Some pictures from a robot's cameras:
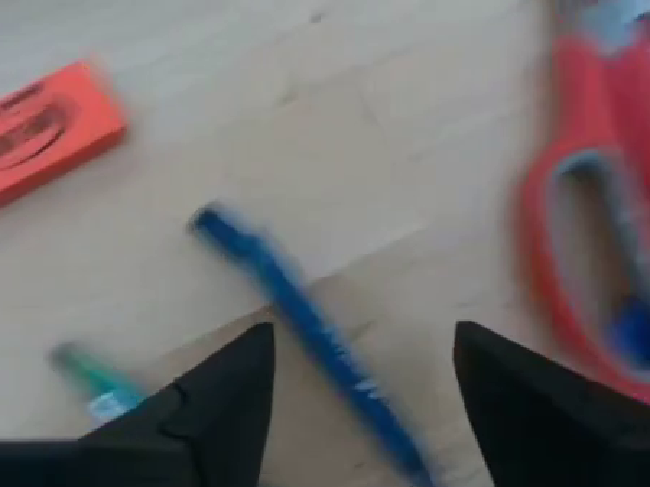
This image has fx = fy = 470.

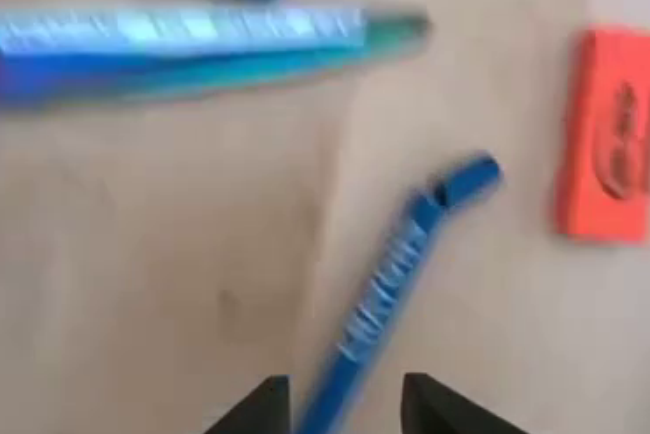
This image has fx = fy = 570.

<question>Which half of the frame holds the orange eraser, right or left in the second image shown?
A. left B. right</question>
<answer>B. right</answer>
